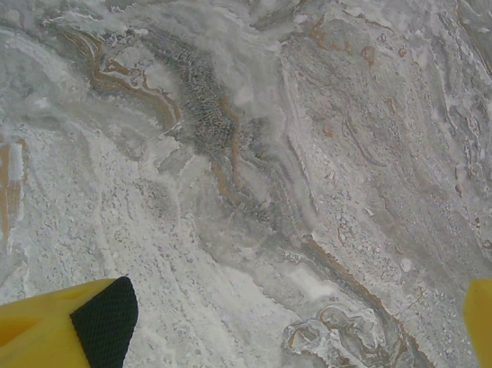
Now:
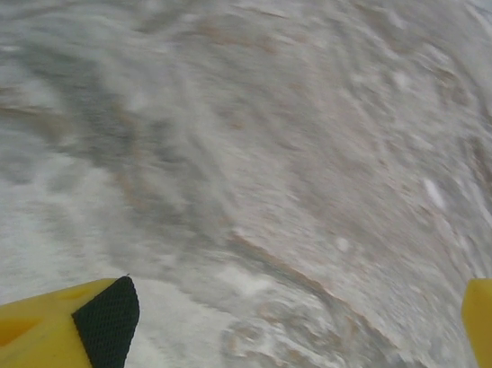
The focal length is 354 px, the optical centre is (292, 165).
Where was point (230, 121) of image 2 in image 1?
[323, 127]
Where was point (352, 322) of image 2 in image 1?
[402, 342]
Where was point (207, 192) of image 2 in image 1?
[291, 194]
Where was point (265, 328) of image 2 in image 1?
[323, 331]
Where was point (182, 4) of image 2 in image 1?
[296, 4]
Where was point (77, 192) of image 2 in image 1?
[179, 175]
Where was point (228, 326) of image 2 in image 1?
[291, 323]
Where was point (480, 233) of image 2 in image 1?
out of view
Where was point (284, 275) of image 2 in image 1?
[348, 285]
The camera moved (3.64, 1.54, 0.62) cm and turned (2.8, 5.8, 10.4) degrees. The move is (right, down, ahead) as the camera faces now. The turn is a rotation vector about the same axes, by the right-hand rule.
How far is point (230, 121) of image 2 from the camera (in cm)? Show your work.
Match in image 1: (323, 127)
Lens distortion: small
Corrected for the turn = (323, 127) rotated by (-2.8, -5.8, -10.4) degrees = (281, 143)
Parallax in x = 281 - 230 = 51 px
Pixels from centre = 281 - 292 = -11 px
Depth = (focal length × move right - pixels from centre × move ahead) / parallax = (354 × 3.64 - (-11) × 0.62) / 51 = (1288.56 - (-6.82)) / 51 = 1295.38 / 51 = 25.4 cm
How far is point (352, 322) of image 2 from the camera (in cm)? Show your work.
Match in image 1: (402, 342)
Lens distortion: small
Corrected for the turn = (402, 342) rotated by (-2.8, -5.8, -10.4) degrees = (397, 339)
Parallax in x = 397 - 352 = 45 px
Pixels from centre = 397 - 292 = 105 px
Depth = (focal length × move right - pixels from centre × move ahead) / parallax = (354 × 3.64 - 105 × 0.62) / 45 = (1288.56 - 65.1) / 45 = 1223.46 / 45 = 27.2 cm
